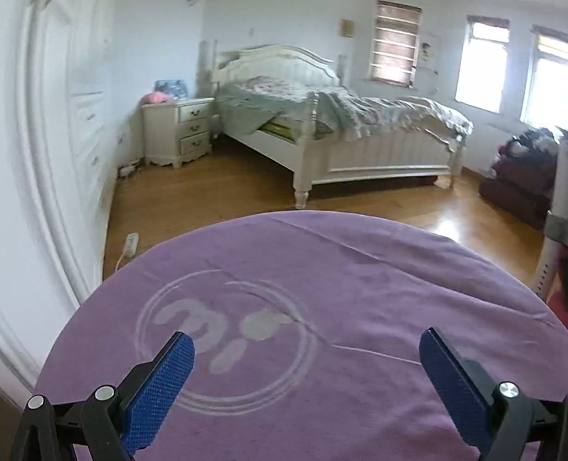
is the surface at (106, 455) further away than 2 cm from cam
A) Yes
B) No
Answer: A) Yes
is the surface at (423, 142) further away than 500 cm from cam
A) Yes
B) No
Answer: B) No
is the surface at (446, 396) further away than 5.2 cm from cam
A) Yes
B) No
Answer: A) Yes
is the surface at (371, 244) further away than 56 cm from cam
A) Yes
B) No
Answer: B) No
is the surface at (454, 64) further away than 700 cm from cam
A) Yes
B) No
Answer: B) No
is the surface at (455, 134) further away than 100 cm from cam
A) Yes
B) No
Answer: A) Yes
